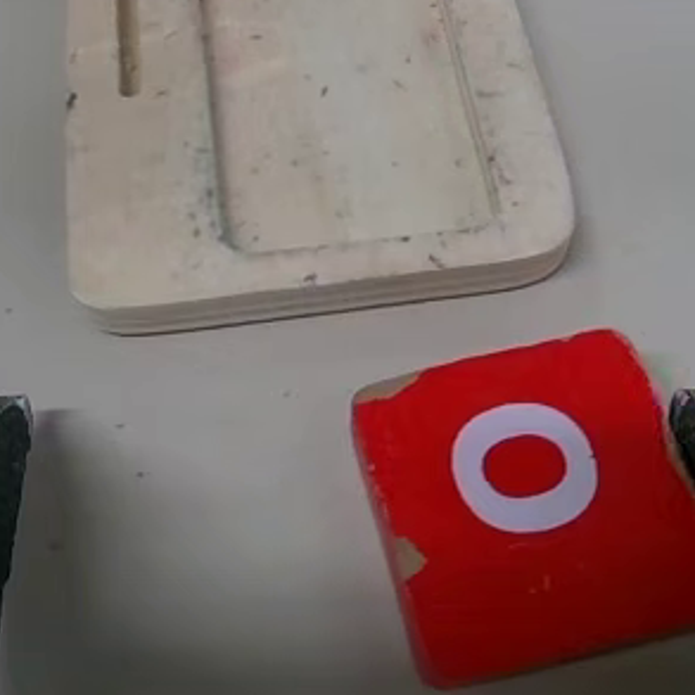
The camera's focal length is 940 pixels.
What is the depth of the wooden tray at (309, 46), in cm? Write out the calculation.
Physical size ≈ 6.1 cm
Edge pixels: (69, 46), (527, 46)
Size in pixels = 527 − 69 = 458 px
Distance from the camera = focal length × physical size ÷ size in pixels = 940 × 6.1 ÷ 458 = 12.5 cm
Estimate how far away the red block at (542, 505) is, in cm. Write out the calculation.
Physical size ≈ 3.1 cm
Edge pixels: (502, 355), (582, 655)
Size in pixels = √((582 − 502)² + (655 − 355)²) = 310 px
Distance from the camera = focal length × physical size ÷ size in pixels = 940 × 3.1 ÷ 310 = 9.4 cm
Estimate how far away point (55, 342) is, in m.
0.113
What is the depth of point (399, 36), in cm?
12.9
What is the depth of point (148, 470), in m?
0.104
